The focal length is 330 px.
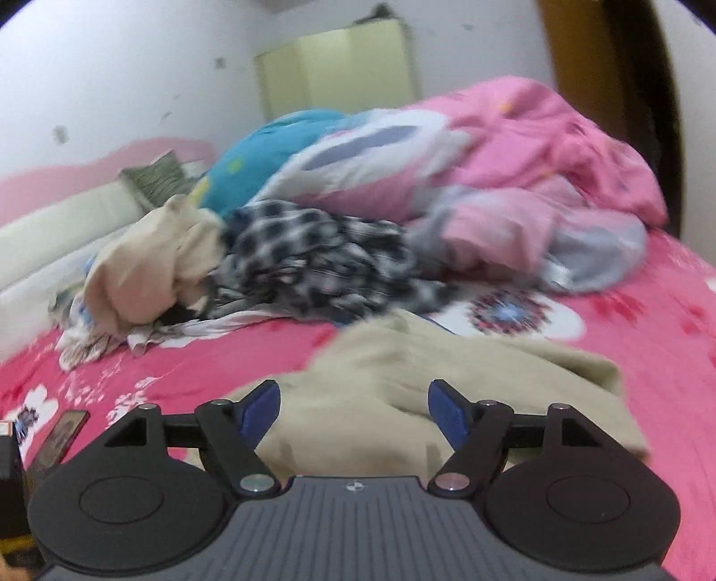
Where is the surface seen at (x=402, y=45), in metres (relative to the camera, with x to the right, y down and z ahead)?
(0.284, -1.650, 1.625)

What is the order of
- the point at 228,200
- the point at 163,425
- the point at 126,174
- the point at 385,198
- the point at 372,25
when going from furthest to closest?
the point at 372,25
the point at 126,174
the point at 228,200
the point at 385,198
the point at 163,425

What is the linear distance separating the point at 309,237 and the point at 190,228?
26.6 cm

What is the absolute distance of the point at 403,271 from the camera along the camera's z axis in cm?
55.2

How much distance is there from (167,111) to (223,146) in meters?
0.452

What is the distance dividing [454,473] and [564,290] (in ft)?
1.742

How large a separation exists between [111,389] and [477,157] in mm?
863

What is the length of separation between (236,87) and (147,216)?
1.692 metres

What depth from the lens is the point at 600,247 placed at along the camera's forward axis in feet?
1.562

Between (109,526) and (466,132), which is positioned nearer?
(109,526)

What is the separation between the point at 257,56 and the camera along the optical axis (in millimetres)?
1855

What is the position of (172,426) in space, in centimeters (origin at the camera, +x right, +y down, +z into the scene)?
(-5.2, 3.4, 8.0)

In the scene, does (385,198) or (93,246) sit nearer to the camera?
(385,198)

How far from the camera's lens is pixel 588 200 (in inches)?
27.28

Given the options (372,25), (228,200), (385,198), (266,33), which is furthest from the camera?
(266,33)

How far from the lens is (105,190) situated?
3.146 ft

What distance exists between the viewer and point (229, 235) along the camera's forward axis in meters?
0.666

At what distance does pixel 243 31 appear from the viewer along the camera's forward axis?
168.3 cm

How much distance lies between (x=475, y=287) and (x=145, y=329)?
66.7 centimetres

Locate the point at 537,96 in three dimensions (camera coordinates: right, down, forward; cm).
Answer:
(54.7, -63.8, 75.5)

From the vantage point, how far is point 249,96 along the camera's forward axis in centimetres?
186.2

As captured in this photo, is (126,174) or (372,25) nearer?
(126,174)

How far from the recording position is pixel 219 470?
0.211 feet
